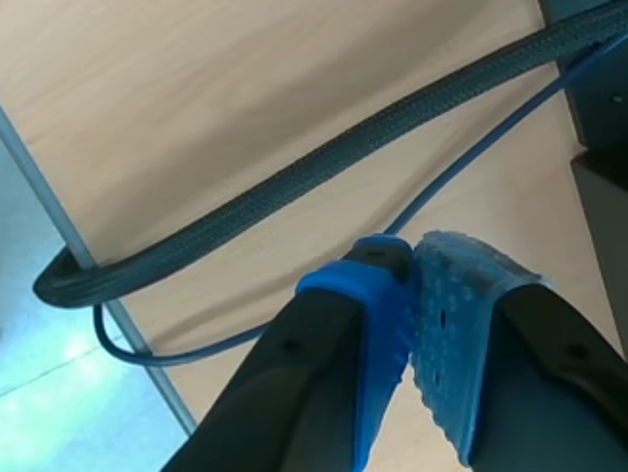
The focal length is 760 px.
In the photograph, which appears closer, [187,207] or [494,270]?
[494,270]

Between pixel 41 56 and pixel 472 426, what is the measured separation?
269 millimetres

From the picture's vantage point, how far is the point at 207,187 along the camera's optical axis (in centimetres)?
35.0

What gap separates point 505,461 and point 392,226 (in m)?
0.270

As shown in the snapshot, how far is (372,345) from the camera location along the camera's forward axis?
4.42 inches

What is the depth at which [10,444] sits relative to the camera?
1261mm

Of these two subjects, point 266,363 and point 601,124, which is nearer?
point 266,363

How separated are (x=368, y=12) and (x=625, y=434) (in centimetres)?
28.5

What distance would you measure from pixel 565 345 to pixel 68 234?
11.56 inches

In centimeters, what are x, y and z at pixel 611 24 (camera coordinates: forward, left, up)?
(30.9, -12.3, 8.8)

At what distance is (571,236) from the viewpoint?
39.3 cm

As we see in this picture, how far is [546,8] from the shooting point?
0.342 m

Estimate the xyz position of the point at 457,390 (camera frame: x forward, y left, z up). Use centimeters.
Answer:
(11.5, -2.2, -2.4)

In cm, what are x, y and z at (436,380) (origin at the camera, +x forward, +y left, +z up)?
(12.4, -2.0, -2.4)

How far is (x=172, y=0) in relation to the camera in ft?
1.045

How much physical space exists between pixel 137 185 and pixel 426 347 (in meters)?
0.241

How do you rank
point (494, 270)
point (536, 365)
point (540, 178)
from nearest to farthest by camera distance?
point (536, 365)
point (494, 270)
point (540, 178)

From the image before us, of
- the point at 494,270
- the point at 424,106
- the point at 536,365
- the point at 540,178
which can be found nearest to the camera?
the point at 536,365

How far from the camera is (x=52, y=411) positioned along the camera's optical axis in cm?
125.0

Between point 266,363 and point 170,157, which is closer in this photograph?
point 266,363

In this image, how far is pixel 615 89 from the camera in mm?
360

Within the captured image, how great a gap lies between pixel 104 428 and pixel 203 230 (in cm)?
104.3

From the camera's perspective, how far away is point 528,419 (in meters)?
0.094
